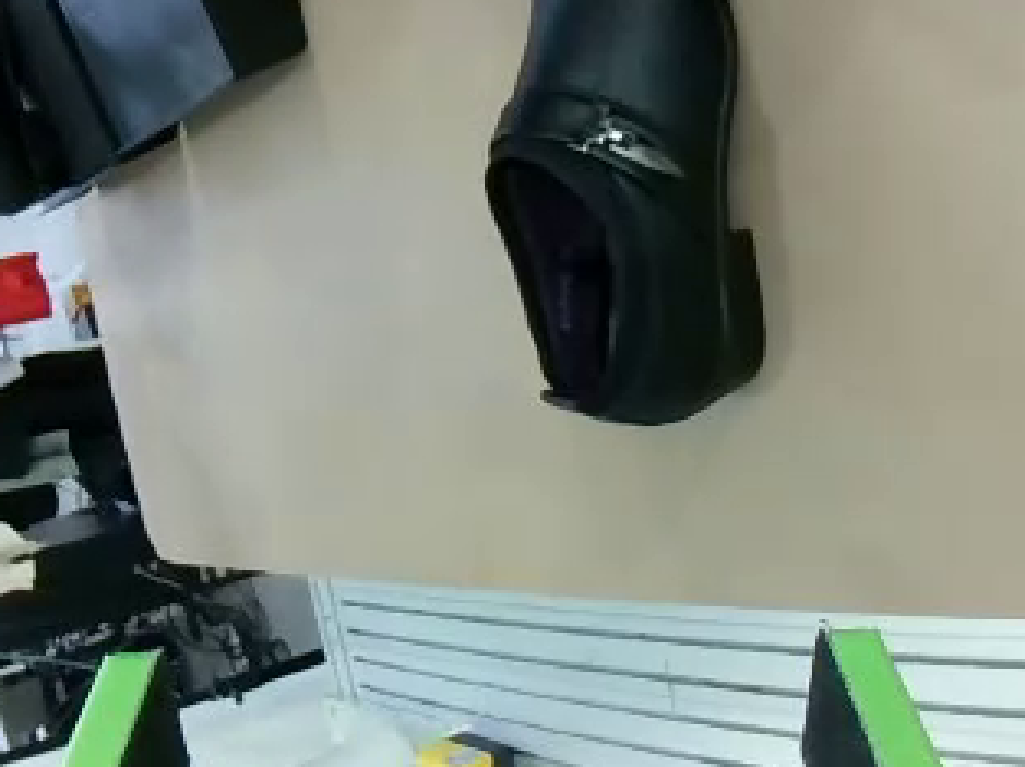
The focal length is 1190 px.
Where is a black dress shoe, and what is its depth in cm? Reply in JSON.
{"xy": [610, 155], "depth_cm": 47.6}
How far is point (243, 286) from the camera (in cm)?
91.9
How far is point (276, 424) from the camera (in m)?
0.913
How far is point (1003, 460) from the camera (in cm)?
43.4
